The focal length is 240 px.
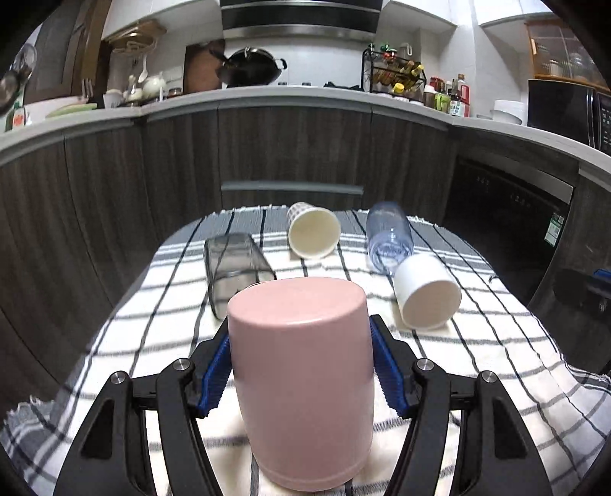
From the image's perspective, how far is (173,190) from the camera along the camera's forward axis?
35.61 inches

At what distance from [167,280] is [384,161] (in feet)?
2.911

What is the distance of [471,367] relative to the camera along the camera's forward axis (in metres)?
0.172

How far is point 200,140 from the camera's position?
31.34 inches

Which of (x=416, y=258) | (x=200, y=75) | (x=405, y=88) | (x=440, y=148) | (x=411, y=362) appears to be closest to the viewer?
(x=411, y=362)

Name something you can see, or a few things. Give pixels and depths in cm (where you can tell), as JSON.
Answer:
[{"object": "cream paper cup", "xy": [314, 233], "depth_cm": 32.4}, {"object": "clear blue bottle", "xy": [389, 236]}, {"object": "pink cup", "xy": [301, 381], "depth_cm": 7.4}, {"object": "white cup", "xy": [425, 292], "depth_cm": 19.9}, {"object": "smoky square glass", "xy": [233, 267]}]

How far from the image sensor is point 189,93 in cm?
108.1

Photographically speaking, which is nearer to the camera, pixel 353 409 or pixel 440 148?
pixel 353 409

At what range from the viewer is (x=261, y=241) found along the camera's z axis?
0.374 metres

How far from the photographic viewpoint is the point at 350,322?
3.22 inches

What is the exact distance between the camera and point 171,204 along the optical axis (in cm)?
94.0

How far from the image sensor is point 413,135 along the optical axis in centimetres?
78.7

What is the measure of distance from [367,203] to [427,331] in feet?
2.667

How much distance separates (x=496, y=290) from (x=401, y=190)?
2.432 ft

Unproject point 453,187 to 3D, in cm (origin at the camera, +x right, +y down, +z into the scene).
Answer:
(66.1, -31.3, 84.0)

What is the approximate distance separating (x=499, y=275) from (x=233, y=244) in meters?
0.808

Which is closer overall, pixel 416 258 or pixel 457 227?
pixel 416 258

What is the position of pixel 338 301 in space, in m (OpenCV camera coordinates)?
(0.014, 0.016, 0.088)
